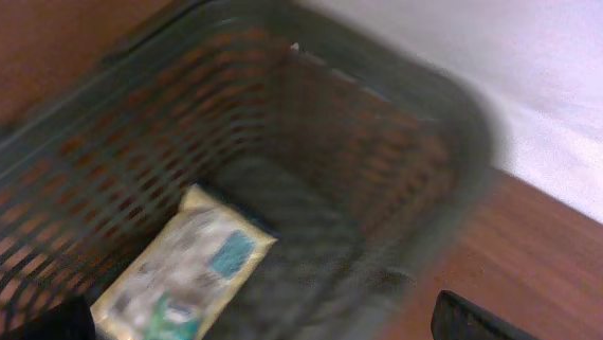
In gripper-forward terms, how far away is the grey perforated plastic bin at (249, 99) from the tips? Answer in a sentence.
The approach depth from the fingertips to the grey perforated plastic bin at (249, 99) is about 349 millimetres.
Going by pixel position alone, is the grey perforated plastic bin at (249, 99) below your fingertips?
No.
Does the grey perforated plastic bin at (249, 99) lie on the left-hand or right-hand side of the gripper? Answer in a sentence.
Relative to my fingers, the grey perforated plastic bin at (249, 99) is on my left.
